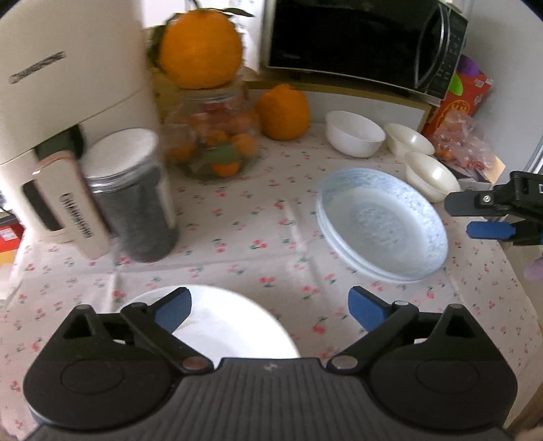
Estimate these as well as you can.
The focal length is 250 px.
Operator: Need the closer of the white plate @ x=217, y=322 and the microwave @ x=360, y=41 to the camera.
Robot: It's the white plate.
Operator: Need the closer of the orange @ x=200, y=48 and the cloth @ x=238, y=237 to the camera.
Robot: It's the orange.
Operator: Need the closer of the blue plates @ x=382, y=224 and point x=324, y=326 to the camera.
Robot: It's point x=324, y=326.
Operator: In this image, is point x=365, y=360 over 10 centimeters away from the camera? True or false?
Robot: False
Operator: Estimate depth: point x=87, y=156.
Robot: Looks like 16.7 centimeters.
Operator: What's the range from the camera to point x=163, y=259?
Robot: Roughly 24.7 centimeters.
